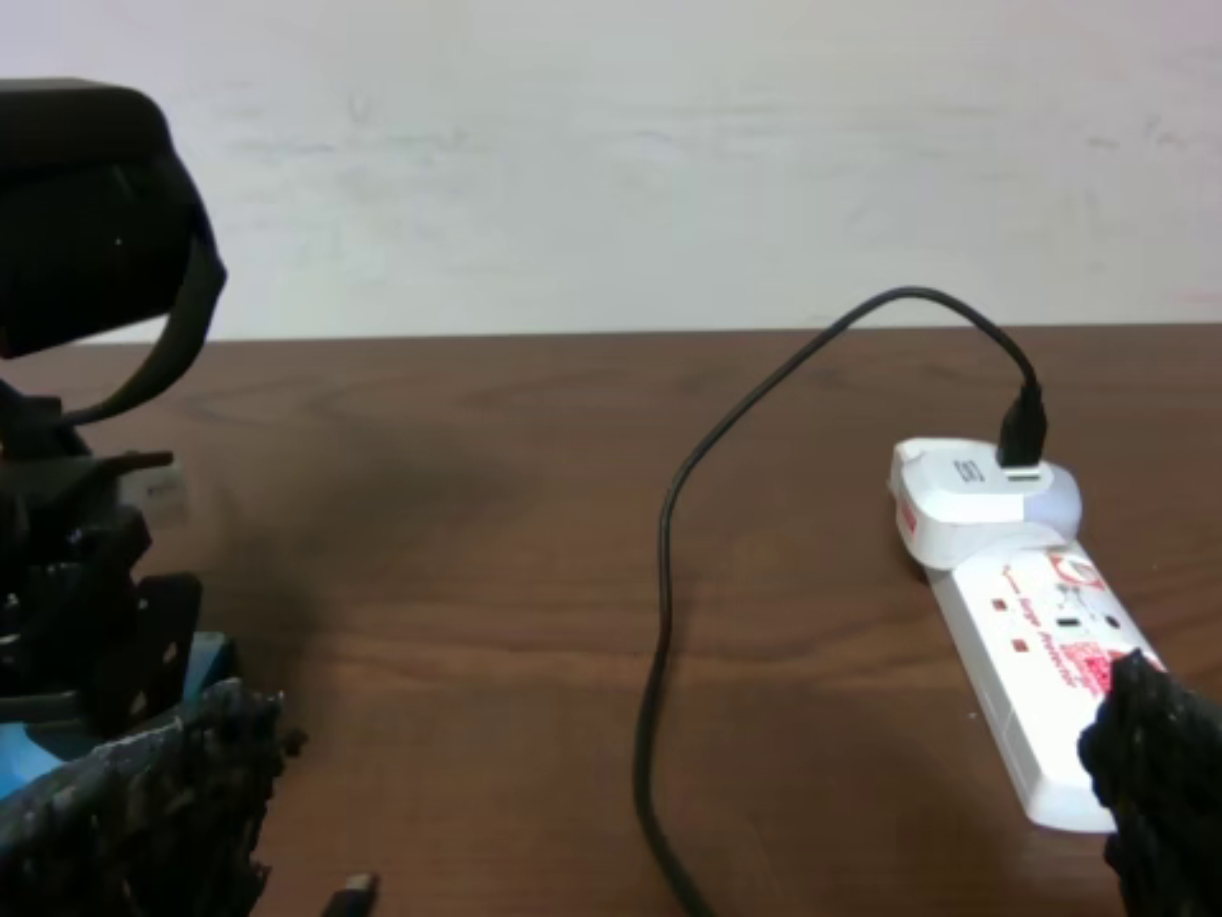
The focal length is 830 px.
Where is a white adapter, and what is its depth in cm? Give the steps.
Location: (1042, 627)
Endpoints: (961, 656), (1107, 590)
Size in the image = sqrt((1107 - 961)^2 + (656 - 590)^2) = 160 px
Real size ≈ 6.2 cm
Depth = focal length * real size / size in the image = 830 * 6.2 / 160 = 32.2 cm
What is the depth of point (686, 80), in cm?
52.2
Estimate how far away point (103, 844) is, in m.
0.07
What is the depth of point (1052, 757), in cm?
25.8
